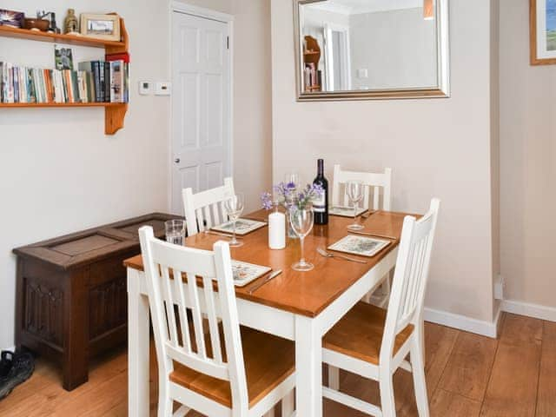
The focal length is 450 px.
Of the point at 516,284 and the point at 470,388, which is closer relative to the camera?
the point at 470,388

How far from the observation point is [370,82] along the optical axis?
2.94m

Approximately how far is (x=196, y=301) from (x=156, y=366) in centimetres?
129

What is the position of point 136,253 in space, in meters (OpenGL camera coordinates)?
(-0.79, -0.25, -2.56)

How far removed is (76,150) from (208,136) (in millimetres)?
1265

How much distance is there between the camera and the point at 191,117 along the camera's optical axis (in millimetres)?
3613

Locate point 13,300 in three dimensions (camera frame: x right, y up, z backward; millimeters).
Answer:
(-1473, -510, -2531)

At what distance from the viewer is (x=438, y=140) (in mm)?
2775

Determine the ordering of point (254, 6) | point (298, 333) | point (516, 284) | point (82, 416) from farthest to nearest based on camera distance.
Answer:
point (254, 6), point (516, 284), point (82, 416), point (298, 333)

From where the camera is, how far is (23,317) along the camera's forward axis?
2508 mm

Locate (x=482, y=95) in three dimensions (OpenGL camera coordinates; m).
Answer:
(1.16, 0.64, -2.58)

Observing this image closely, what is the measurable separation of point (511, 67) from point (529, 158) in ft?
1.91

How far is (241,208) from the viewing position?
1998 mm

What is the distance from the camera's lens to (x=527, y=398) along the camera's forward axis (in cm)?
214

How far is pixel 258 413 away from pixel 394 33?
2.34 metres

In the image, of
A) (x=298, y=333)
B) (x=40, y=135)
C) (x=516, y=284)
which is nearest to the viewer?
(x=298, y=333)

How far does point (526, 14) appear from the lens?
2.77m

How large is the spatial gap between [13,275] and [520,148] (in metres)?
3.12

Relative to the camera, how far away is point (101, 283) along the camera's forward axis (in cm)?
238

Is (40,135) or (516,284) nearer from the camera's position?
(40,135)

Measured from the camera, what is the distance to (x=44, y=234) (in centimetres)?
263

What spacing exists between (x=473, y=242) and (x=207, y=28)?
8.48 feet

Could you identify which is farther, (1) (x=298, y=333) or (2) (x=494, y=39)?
(2) (x=494, y=39)
